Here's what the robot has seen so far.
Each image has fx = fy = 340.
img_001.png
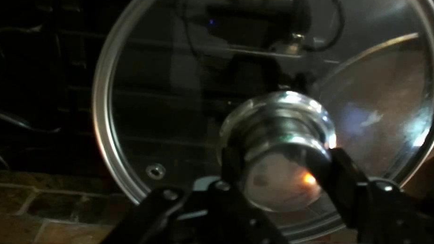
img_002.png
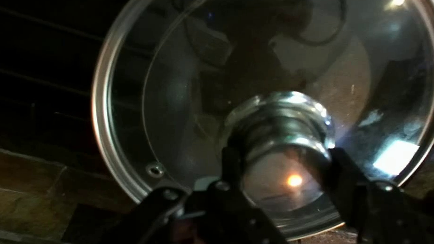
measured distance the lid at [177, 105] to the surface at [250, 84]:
4 cm.
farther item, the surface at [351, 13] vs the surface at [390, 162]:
The surface at [390, 162].
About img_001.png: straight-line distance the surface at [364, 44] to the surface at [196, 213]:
13 cm.
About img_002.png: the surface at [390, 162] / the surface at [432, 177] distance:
25 cm.
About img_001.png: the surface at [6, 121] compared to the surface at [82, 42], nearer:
The surface at [82, 42].
